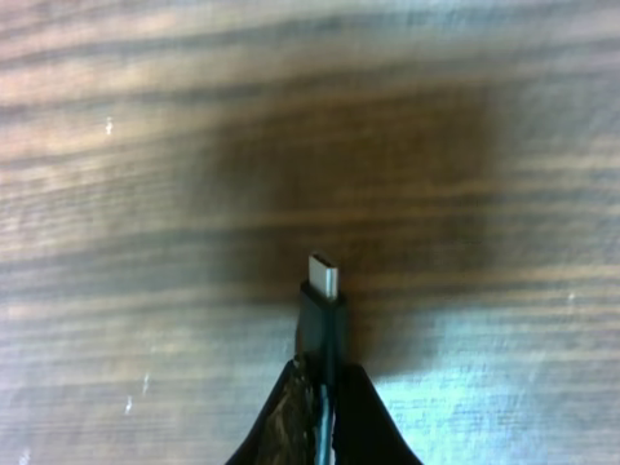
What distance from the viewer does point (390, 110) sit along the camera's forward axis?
78mm

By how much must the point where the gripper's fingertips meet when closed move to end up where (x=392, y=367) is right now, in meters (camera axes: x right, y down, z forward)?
(0.013, -0.003, 0.002)

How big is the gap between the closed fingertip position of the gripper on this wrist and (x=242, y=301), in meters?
0.028

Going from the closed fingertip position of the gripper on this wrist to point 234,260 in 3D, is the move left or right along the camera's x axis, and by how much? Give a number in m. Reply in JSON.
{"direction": "left", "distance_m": 0.023}

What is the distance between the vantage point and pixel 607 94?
0.071 meters

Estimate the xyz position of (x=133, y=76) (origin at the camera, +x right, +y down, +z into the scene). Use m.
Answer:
(-0.034, -0.031, 0.084)

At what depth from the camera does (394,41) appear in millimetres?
74

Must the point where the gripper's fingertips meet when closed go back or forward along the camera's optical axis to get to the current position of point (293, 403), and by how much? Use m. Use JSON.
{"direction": "back", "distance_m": 0.022}

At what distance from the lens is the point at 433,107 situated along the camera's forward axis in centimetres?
7.7

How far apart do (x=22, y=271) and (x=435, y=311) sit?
9.7 cm

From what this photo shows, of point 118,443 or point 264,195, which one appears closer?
point 264,195

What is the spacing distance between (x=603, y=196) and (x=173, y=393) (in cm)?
10.8

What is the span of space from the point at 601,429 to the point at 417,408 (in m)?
0.043

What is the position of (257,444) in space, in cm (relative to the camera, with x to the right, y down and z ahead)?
(-0.7, 3.1, 6.1)

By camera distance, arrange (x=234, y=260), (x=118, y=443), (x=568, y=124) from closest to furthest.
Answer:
(x=568, y=124)
(x=234, y=260)
(x=118, y=443)

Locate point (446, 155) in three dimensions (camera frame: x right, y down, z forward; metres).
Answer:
(0.026, -0.015, 0.079)

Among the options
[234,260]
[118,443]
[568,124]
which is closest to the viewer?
[568,124]

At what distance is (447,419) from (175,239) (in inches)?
3.01

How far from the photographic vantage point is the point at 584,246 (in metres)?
0.080

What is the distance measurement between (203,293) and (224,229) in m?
0.017

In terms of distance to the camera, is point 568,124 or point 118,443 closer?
point 568,124

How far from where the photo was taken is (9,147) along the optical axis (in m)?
0.093

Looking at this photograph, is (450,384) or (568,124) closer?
(568,124)

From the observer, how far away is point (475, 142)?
0.077m

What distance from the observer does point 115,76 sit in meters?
0.085

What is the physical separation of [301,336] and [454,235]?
0.041 metres

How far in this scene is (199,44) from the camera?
0.080 metres
